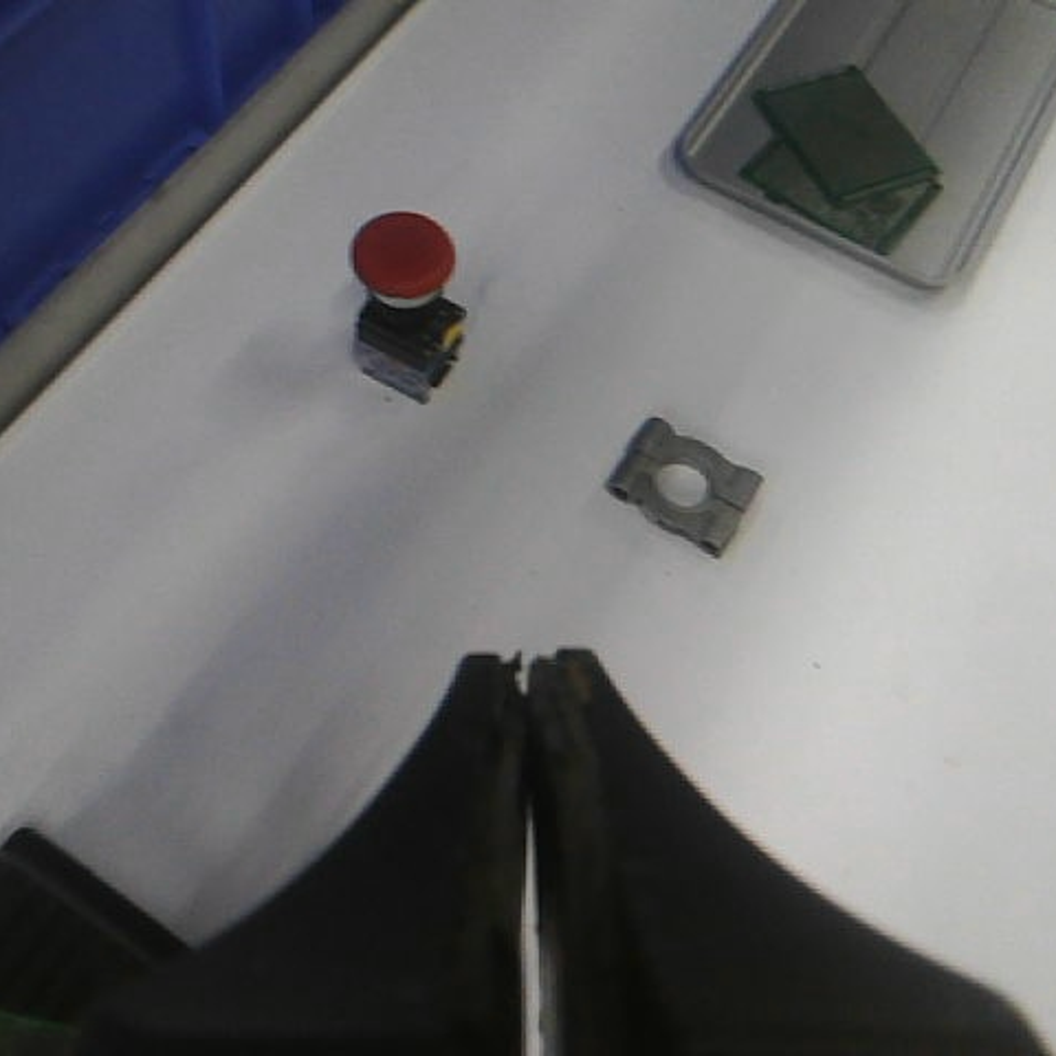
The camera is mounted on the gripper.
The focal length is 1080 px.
A speaker who always confuses left and right asks for 'the left one' of the red push-button at x=405, y=287 and the grey clamp block at x=687, y=487 in this picture. Which do they actually want, the grey clamp block at x=687, y=487 or the red push-button at x=405, y=287?
A. the red push-button
B. the grey clamp block
B.
If the grey clamp block at x=687, y=487 drifted to the left in the image, would it gain clearance from the red push-button at x=405, y=287?
A. no
B. yes
A.
Hit the tray at x=973, y=75 from its right side, as seen in the image: would it move toward the picture's middle?
A. yes
B. no
A.
Should a planner that only sees the right half of the picture be able to grasp the tray at x=973, y=75?
A. no
B. yes
B.
